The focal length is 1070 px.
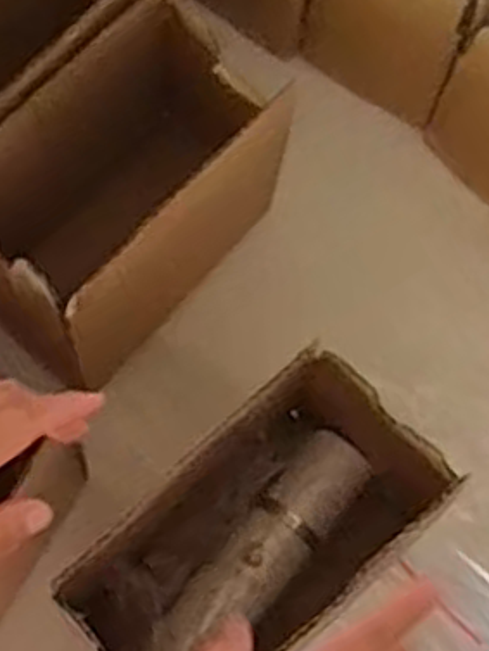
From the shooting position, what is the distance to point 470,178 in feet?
2.35

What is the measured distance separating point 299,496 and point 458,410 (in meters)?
0.13

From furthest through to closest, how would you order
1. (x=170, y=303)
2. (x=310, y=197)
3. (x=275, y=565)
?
(x=310, y=197)
(x=170, y=303)
(x=275, y=565)

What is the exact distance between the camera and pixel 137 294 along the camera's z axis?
58.5 centimetres

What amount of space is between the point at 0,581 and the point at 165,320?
0.630 ft

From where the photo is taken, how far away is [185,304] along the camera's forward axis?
70.9cm

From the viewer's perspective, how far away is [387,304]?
0.71 meters

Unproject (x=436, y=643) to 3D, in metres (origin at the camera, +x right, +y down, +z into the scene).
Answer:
(0.110, 0.184, 0.637)

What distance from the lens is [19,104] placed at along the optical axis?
53.9 centimetres

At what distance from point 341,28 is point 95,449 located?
30.9cm

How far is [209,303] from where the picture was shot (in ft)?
2.34

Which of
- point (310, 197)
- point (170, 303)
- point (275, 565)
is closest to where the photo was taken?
point (275, 565)

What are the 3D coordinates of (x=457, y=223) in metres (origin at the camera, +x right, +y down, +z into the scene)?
(0.139, -0.068, 0.717)

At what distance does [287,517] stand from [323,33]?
31.2 centimetres

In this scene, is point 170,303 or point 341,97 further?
point 341,97

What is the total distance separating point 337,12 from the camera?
672mm

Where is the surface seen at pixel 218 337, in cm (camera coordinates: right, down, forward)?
(-1.7, 0.8, 70.1)

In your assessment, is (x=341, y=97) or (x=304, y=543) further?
(x=341, y=97)

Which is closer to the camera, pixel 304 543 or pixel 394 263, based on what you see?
pixel 304 543

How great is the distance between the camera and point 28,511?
435 mm

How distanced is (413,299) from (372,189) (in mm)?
83

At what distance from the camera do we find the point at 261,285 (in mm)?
715

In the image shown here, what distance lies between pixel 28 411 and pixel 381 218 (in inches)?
14.29
